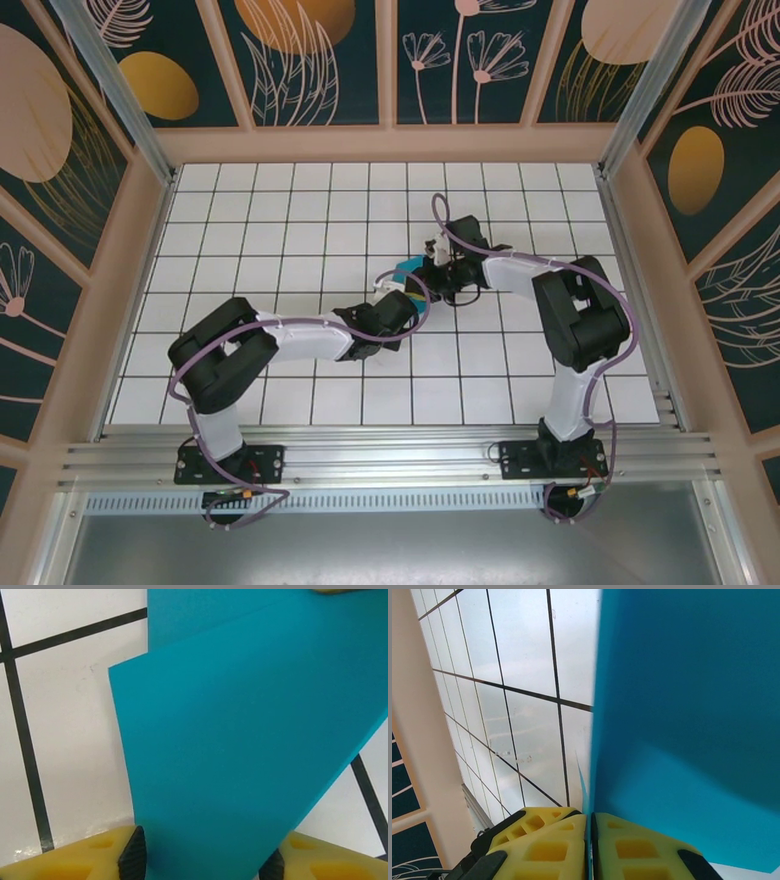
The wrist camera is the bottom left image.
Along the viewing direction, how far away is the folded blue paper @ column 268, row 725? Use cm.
Roughly 8.4 centimeters
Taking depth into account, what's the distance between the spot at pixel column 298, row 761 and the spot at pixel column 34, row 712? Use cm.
Roughly 8.7 centimeters
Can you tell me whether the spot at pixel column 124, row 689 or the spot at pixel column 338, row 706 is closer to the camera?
The spot at pixel column 338, row 706
